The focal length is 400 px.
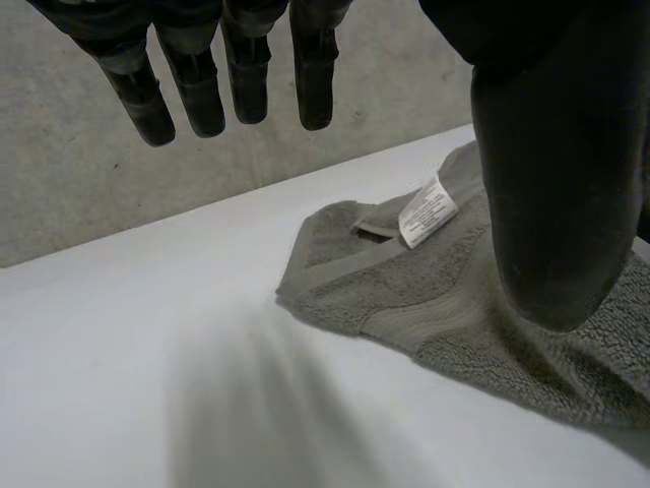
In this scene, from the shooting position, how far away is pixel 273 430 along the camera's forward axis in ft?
0.680

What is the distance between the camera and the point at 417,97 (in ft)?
2.551

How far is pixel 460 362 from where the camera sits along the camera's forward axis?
21.8 centimetres

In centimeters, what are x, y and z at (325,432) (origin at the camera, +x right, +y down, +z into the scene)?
(0.0, 9.3, 19.9)

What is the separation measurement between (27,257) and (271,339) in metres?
0.522

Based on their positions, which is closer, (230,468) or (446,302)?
(230,468)

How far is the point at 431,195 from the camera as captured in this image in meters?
0.303

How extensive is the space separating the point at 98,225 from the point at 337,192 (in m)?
0.381

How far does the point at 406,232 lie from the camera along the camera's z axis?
309 millimetres

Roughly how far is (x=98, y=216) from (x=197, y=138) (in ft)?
0.647

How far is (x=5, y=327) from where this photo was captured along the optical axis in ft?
1.280

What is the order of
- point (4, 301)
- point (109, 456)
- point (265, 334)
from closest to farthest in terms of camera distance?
point (109, 456), point (265, 334), point (4, 301)

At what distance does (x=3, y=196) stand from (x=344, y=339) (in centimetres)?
57.5

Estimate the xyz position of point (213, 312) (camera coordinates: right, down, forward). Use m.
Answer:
(-0.095, 0.055, 0.336)

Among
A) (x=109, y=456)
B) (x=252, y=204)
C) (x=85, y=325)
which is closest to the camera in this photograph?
(x=109, y=456)

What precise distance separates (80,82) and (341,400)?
584 millimetres

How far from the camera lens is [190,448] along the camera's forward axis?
208 millimetres

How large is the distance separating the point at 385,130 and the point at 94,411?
2.204 ft

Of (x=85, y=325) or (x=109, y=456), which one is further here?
(x=85, y=325)

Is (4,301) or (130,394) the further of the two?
(4,301)

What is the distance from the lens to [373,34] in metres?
0.702

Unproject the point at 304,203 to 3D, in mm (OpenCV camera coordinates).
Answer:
(-31, -62, 569)

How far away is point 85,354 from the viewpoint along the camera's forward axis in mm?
315
